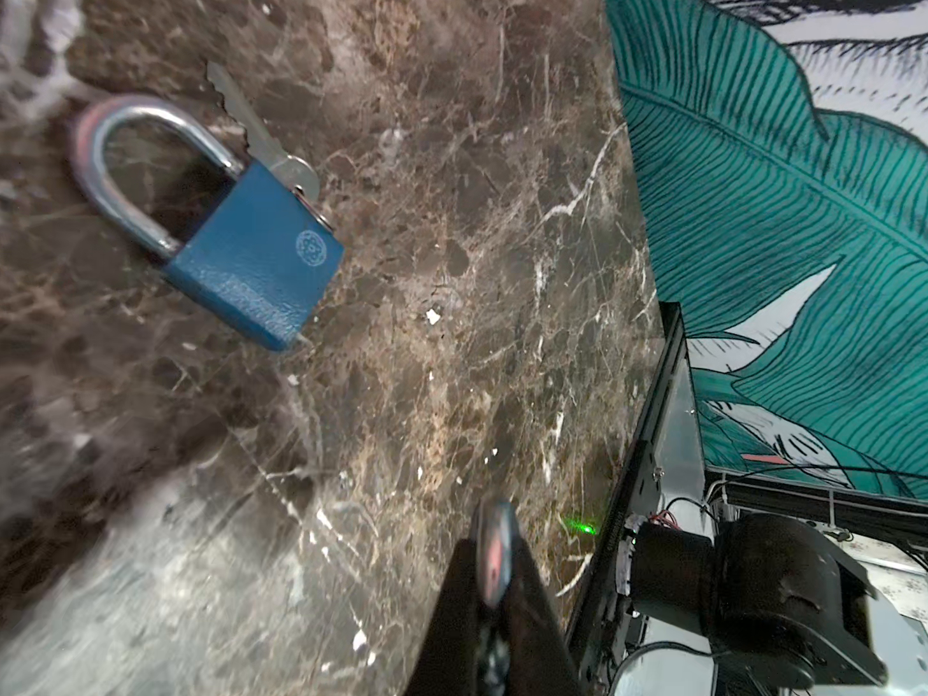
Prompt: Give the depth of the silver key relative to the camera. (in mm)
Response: 133

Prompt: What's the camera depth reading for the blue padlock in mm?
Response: 113

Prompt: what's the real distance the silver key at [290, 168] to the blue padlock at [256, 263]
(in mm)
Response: 36

